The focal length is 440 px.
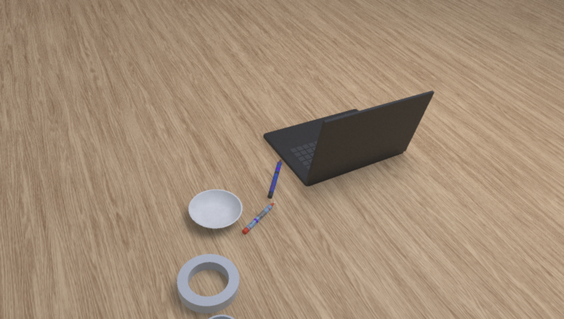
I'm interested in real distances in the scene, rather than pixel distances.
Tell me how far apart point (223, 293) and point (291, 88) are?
2.613 ft

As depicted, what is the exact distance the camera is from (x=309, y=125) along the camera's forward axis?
125.9 cm

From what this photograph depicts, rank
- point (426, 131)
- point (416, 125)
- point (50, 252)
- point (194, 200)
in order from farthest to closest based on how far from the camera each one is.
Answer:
point (426, 131)
point (416, 125)
point (194, 200)
point (50, 252)

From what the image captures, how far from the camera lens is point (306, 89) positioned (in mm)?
1435

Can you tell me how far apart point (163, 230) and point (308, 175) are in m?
0.353

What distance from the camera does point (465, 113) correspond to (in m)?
1.416

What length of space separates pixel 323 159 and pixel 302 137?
0.200m

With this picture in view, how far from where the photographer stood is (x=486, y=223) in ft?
3.431

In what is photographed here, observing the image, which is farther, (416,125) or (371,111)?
(416,125)

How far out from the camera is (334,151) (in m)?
1.030

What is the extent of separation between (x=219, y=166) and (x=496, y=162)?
763 millimetres

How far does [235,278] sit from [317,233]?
0.223 meters

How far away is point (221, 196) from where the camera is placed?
3.306 feet

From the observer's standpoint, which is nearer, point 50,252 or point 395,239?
point 50,252

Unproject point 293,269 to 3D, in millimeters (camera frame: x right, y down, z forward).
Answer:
(23, 221, 892)

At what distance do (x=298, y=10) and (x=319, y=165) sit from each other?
1.125 meters

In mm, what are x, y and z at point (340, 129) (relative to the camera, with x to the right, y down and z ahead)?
(130, -67, 978)

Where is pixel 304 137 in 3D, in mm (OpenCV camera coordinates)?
(61, -59, 1213)

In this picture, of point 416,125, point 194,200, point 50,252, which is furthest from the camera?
point 416,125

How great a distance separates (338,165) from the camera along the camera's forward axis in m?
1.084

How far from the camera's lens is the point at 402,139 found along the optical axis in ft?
3.820

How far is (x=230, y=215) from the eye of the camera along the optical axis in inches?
38.55

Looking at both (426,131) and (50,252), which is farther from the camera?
(426,131)
